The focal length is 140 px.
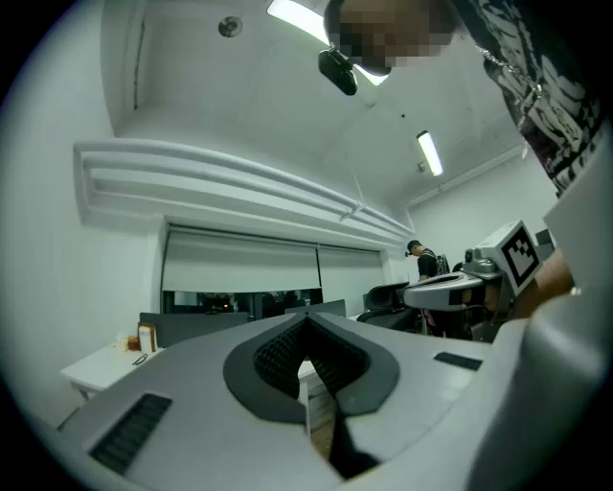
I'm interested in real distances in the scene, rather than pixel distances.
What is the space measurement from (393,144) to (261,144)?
216.9cm

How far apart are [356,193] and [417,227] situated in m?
1.71

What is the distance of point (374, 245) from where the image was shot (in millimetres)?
2602

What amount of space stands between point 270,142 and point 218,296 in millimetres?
2143

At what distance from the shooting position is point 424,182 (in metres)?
2.80

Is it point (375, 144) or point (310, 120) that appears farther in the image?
point (375, 144)

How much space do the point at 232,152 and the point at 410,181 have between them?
359.9 centimetres

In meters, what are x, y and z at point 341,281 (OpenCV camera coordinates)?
(0.553, 0.548, 2.098)

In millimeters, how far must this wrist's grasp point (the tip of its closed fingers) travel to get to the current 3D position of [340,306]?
1661

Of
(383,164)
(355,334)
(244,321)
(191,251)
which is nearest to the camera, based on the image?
(355,334)

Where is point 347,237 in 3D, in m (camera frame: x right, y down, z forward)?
(0.657, -0.119, 2.177)

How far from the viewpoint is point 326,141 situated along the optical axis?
76.64 inches

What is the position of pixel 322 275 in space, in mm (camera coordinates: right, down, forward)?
(241, 419, 1936)

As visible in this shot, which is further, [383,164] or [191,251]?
[383,164]

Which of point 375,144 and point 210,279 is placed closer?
point 210,279

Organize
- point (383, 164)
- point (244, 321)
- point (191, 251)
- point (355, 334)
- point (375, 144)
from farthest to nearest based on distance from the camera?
point (383, 164) → point (375, 144) → point (191, 251) → point (244, 321) → point (355, 334)

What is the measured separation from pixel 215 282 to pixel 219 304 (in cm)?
24.5

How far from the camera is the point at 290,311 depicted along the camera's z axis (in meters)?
1.23

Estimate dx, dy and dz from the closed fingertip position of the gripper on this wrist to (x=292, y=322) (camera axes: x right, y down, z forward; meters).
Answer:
(-0.016, 0.001, -0.016)

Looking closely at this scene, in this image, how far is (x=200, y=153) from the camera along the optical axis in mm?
730

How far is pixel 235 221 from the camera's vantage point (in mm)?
1282

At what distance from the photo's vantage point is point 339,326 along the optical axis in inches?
3.33

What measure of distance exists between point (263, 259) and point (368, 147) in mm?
2406

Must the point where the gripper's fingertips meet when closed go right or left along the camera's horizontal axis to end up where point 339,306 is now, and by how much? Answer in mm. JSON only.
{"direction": "right", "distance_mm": 395}

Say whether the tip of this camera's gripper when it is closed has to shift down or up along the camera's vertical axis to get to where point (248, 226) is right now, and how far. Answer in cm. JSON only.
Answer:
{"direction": "up", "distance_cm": 23.1}

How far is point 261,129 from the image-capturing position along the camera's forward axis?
65.10 inches

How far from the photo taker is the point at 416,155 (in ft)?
7.01
